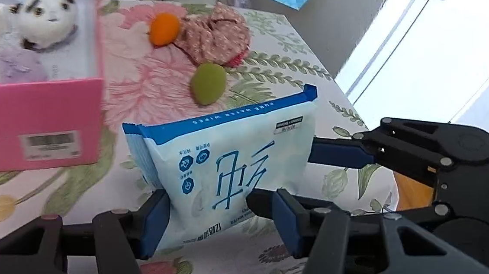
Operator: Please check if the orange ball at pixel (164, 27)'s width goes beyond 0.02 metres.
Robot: yes
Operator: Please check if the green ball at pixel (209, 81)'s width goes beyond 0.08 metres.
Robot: no
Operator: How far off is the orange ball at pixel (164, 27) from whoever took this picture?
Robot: It's 0.410 metres away.
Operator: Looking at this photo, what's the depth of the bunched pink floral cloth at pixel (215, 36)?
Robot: Depth: 0.404 metres.
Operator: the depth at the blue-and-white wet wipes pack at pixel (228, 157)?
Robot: Around 0.167 metres.
